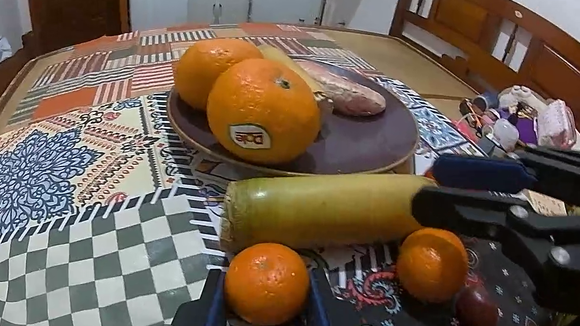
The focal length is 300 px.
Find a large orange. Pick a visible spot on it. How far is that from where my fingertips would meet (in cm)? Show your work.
Where the fingertips would meet: pixel (268, 279), depth ≈ 13.1 cm
Large orange: pixel (263, 113), depth ≈ 13.4 cm
Ahead = object depth - fingertip depth = 13.4 - 13.1 = 0.3 cm
Right of the fingertips ≈ -0.2 cm
Down from the fingertips ≈ -7.7 cm
Distance = √(ahead² + right² + down²) = √(0.3² + (-0.2)² + (-7.7)²) = 7.7 cm
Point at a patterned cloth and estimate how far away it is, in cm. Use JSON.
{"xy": [76, 225], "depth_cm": 14.5}
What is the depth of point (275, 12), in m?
1.85
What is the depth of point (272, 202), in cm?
12.3
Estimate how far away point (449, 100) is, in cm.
86.3
